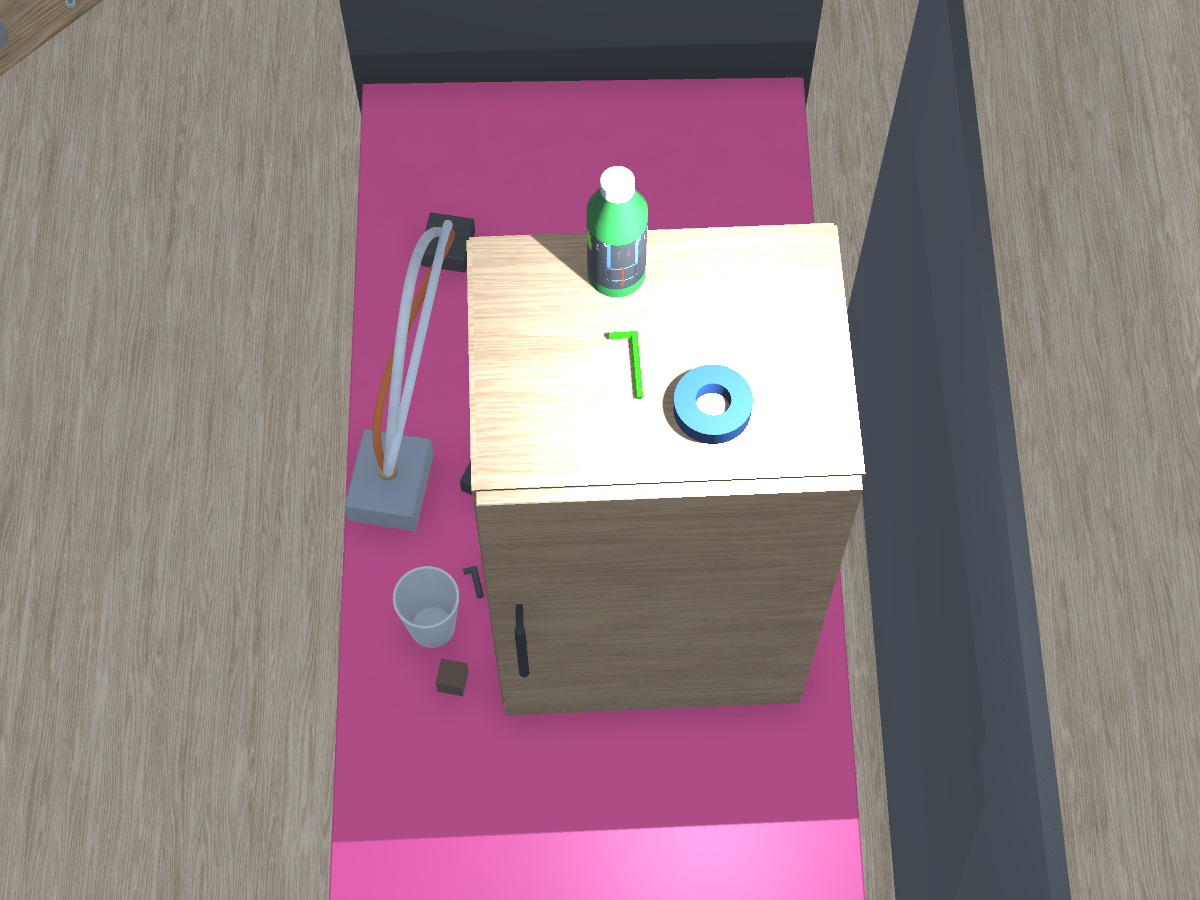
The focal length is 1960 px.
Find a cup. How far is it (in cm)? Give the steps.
Pixel: (427, 605)
Edges: (426, 566), (426, 646)
Apparent size = 646 − 566 = 80 px
Actual size ≈ 9.4 cm
Distance from the camera = focal length × actual size / apparent size = 1960 × 9.4 / 80 = 230.3 cm
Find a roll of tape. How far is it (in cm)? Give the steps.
Pixel: (719, 385)
Edges: (673, 404), (752, 404)
Apparent size = 752 − 673 = 79 px
Actual size ≈ 7.1 cm
Distance from the camera = focal length × actual size / apparent size = 1960 × 7.1 / 79 = 176.2 cm
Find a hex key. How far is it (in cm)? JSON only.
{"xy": [475, 580], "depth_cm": 234.6}
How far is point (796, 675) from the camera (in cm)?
219.5
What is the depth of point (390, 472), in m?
2.314
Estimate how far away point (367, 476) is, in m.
2.361
